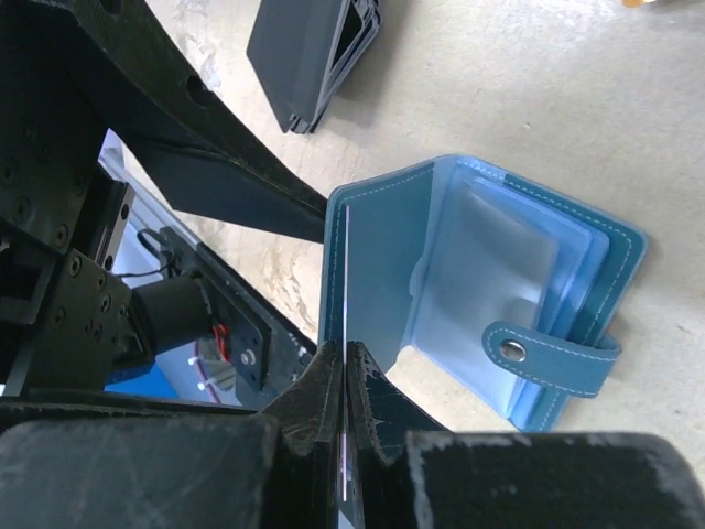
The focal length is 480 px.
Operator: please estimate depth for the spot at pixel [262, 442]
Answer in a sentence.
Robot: The distance from the camera to the spot at pixel [262, 442] is 0.033 m.
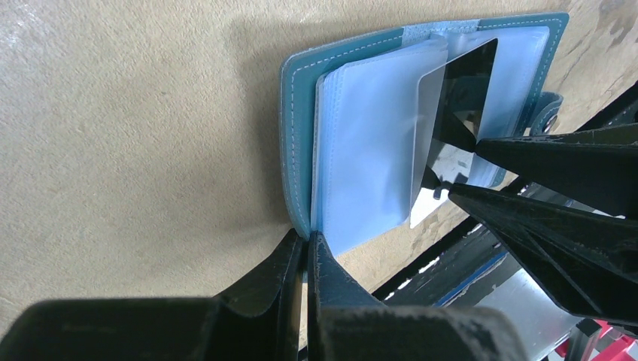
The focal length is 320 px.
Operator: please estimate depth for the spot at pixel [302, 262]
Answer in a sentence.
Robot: The distance from the camera to the spot at pixel [302, 262] is 0.117 m.
